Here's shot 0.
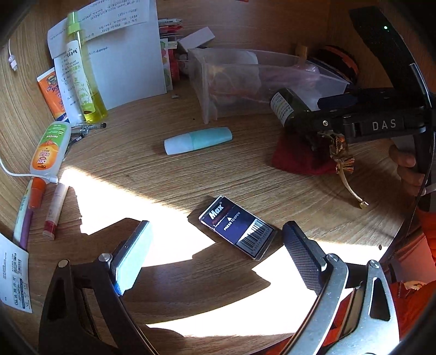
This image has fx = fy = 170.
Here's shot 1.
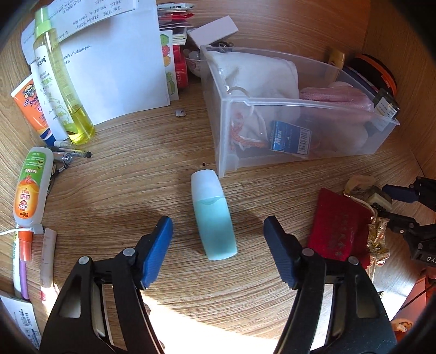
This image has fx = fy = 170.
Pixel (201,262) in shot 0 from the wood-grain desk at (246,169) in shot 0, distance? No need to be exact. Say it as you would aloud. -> four inches
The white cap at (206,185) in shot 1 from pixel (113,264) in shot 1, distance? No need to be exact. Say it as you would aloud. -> three inches
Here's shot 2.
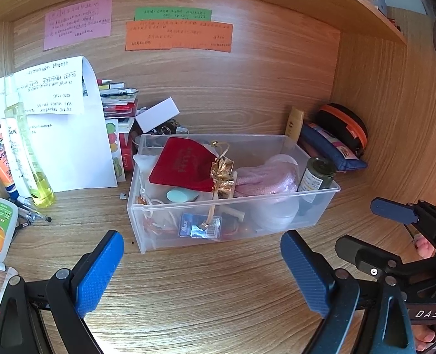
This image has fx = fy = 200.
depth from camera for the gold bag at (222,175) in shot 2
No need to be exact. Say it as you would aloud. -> nine inches
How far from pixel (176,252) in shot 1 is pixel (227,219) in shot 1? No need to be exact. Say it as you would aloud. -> two inches
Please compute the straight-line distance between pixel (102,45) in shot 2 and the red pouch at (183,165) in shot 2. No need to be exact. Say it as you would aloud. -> twelve inches
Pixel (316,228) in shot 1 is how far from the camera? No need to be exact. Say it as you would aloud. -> five inches
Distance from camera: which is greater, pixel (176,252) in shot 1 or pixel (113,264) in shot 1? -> pixel (176,252) in shot 1
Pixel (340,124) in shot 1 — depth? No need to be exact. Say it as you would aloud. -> five inches
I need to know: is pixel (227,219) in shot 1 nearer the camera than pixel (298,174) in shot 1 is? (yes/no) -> yes
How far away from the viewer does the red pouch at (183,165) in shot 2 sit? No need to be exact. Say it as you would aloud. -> eight inches
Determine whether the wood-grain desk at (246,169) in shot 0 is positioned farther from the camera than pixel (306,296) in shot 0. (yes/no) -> yes
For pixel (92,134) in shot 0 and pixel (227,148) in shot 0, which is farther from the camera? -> pixel (92,134) in shot 0
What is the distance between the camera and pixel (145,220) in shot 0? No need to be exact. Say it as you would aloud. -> four inches
